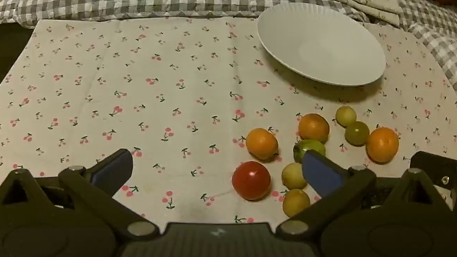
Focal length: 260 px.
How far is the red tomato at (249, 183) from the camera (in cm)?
24.0
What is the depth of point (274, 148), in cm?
26.0
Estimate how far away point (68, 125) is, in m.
0.287
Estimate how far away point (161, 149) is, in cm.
27.6
